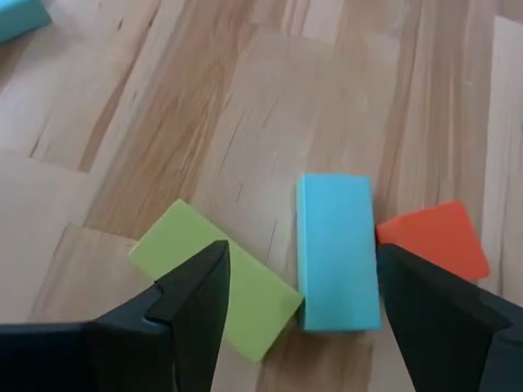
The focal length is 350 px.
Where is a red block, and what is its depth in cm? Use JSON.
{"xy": [435, 240], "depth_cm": 12.8}
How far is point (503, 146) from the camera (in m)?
0.181
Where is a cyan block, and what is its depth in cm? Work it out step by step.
Location: (337, 250)
Endpoints: (333, 174), (340, 331)
Apparent size = sqrt((340 - 333)^2 + (331 - 174)^2) = 157 px
Physical size: about 6.1 cm
Depth = focal length * physical size / apparent size = 350 * 6.1 / 157 = 13.6 cm
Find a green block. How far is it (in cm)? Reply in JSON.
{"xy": [254, 301], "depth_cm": 12.8}
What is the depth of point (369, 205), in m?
0.144
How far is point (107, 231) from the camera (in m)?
0.141
